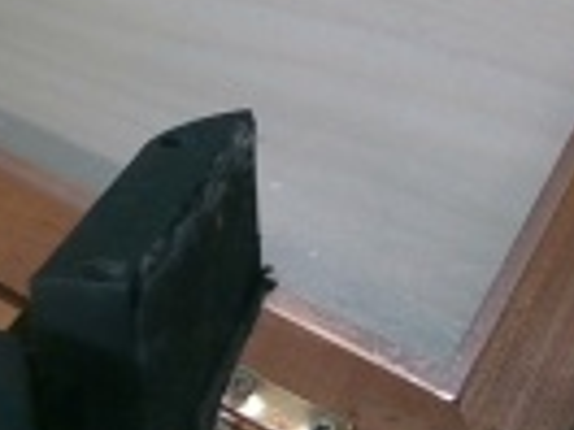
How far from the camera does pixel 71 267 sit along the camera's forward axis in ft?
0.240

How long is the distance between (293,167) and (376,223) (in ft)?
0.084

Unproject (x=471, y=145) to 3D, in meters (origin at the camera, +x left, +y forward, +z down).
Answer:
(-0.043, 0.216, -0.016)

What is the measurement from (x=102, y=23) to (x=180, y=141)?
17.7 centimetres

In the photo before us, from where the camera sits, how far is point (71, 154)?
247 mm

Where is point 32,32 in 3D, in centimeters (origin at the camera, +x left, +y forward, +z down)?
(6.8, 26.6, -5.0)

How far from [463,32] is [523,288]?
0.297ft

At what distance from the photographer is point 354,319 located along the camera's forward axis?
0.688 ft

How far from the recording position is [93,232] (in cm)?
7.8

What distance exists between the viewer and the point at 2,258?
0.181m

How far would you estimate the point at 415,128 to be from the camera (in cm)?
22.2

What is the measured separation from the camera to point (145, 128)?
0.800 ft

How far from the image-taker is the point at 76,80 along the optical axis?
256 millimetres

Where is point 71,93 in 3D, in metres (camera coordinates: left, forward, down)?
(0.054, 0.254, -0.032)

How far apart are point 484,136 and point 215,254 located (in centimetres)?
14.2

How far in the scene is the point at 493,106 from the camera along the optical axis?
0.218m

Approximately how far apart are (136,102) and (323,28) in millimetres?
51

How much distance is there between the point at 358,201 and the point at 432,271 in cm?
2.5
